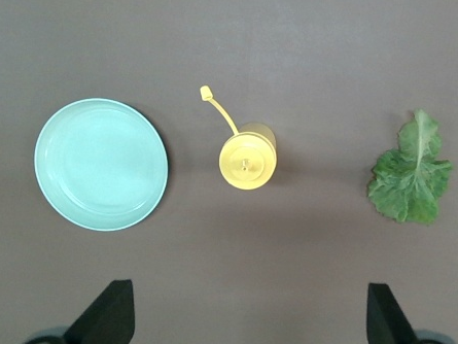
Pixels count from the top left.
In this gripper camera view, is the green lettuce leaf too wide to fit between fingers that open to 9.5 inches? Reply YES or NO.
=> NO
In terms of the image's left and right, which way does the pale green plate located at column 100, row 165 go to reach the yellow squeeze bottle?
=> right
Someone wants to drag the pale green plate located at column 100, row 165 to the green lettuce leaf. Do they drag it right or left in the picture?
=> right
